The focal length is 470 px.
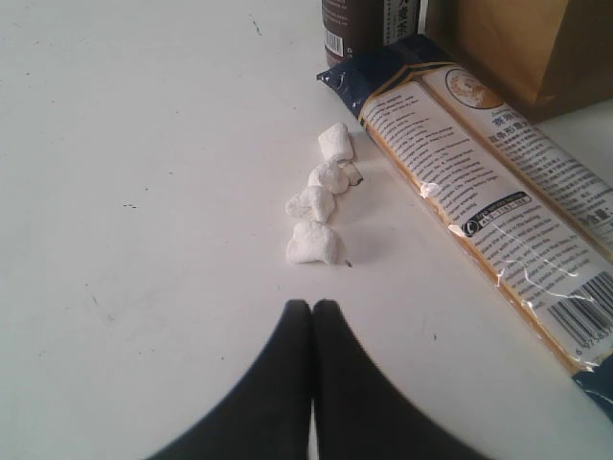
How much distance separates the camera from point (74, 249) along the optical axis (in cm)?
29.1

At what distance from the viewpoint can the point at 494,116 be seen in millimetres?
288

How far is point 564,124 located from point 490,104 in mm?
65

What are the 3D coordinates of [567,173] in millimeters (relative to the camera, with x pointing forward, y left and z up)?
(261, -143, 19)

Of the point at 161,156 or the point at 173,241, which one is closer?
the point at 173,241

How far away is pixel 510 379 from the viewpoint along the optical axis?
0.723 ft

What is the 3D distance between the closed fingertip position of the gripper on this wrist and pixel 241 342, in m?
0.133

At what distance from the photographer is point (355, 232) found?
11.05 inches

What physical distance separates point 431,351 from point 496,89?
21.1 centimetres

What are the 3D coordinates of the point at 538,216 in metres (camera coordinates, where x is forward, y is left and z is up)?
(0.245, -0.120, -0.004)

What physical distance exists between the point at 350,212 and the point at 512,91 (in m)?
0.150

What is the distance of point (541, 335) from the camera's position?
22.1 cm

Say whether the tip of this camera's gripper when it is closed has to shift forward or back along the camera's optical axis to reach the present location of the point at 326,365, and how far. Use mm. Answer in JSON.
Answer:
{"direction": "back", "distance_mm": 35}

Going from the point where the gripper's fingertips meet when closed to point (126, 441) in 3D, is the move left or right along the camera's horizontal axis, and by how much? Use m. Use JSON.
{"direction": "left", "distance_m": 0.084}

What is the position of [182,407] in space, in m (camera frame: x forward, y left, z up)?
(0.225, 0.059, -0.094)

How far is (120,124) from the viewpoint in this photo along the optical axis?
36.7cm

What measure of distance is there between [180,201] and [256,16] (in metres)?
0.236

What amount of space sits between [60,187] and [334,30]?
8.82 inches

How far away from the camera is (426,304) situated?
0.248 metres

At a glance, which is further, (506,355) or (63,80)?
(63,80)

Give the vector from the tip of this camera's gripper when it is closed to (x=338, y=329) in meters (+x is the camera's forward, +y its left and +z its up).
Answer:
(-0.020, -0.005, 0.007)

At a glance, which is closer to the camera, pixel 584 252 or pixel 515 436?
pixel 515 436

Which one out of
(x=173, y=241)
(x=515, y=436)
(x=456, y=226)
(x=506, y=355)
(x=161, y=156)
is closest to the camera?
(x=515, y=436)

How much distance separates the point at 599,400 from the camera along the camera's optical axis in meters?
0.199

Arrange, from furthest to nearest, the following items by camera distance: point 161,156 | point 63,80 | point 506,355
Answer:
point 63,80 > point 161,156 > point 506,355

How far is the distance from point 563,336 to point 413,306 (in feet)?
0.225

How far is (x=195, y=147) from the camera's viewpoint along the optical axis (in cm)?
34.2
